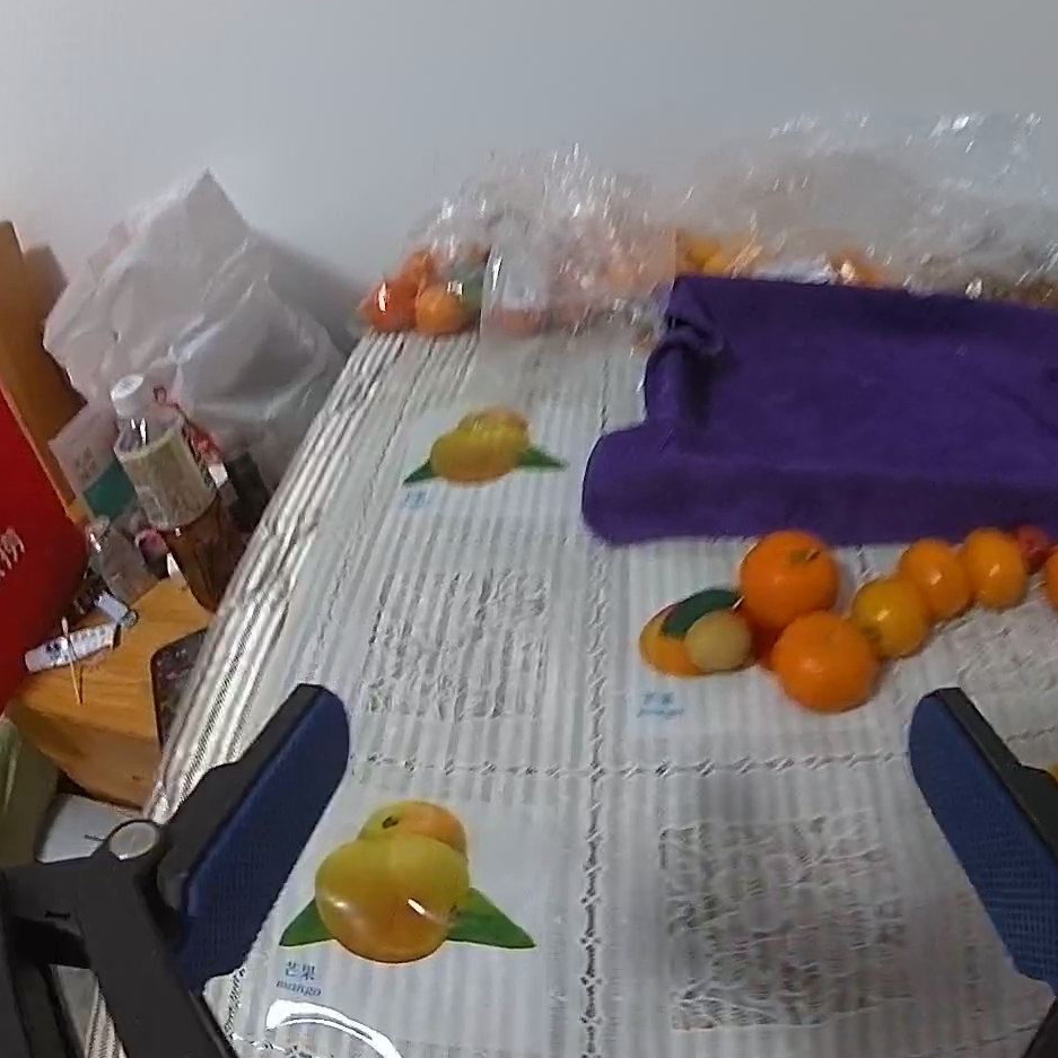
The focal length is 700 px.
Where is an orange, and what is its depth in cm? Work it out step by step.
Location: (824, 663)
Edges: (791, 698), (858, 631)
Apparent size = √((858 − 791)² + (698 − 631)²) = 95 px
True size ≈ 3.6 cm
Depth = focal length × true size / apparent size = 700 × 3.6 / 95 = 26.5 cm
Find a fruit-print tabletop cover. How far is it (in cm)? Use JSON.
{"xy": [718, 954], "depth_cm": 18.4}
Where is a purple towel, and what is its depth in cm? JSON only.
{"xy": [838, 413], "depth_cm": 39.3}
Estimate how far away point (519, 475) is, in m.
0.363
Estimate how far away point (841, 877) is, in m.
0.202
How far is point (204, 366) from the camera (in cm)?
46.1
